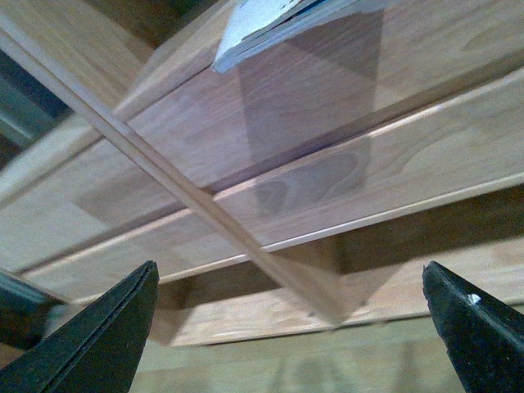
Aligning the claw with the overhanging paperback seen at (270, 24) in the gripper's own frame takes 0.3 cm left and 6.3 cm up.
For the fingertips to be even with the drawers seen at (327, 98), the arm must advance 26.5 cm.
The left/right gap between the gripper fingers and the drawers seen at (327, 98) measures 5.8 cm right.
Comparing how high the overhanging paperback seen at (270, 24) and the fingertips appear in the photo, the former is higher.
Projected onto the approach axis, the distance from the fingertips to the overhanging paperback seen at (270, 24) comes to 14.4 cm.
